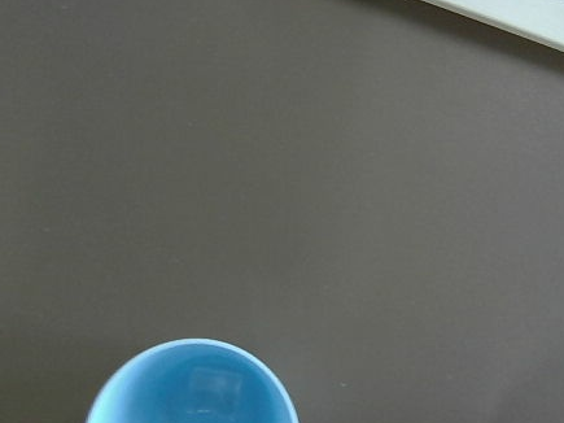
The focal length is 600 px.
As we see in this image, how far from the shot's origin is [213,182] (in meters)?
0.317

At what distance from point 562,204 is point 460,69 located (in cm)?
9.3

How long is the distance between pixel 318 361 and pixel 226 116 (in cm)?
13.7

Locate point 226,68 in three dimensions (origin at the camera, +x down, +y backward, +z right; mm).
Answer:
(-78, -329, -30)

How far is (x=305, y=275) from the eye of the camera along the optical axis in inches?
12.20

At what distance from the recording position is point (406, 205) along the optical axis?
1.043 ft

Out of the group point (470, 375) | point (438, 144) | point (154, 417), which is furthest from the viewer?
point (438, 144)

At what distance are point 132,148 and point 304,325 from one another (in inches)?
5.05

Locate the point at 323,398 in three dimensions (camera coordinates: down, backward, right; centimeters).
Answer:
(9.4, -29.9, 2.1)

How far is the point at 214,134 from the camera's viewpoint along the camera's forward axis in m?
0.322

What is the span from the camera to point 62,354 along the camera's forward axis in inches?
11.78

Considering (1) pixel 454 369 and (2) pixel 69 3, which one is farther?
(2) pixel 69 3

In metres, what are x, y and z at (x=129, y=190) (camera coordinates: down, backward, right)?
(-0.011, -0.315, -0.079)

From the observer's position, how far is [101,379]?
298 mm

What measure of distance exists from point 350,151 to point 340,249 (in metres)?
0.054

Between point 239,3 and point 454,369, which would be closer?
point 454,369

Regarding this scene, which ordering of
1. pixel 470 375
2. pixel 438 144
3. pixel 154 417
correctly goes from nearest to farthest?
1. pixel 154 417
2. pixel 470 375
3. pixel 438 144

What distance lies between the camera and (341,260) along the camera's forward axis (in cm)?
31.2

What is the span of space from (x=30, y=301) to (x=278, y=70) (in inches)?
6.87

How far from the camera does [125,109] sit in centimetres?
32.3

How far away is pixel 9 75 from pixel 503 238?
27.6cm

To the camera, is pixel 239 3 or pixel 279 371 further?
pixel 239 3

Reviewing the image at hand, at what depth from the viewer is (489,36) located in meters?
0.337
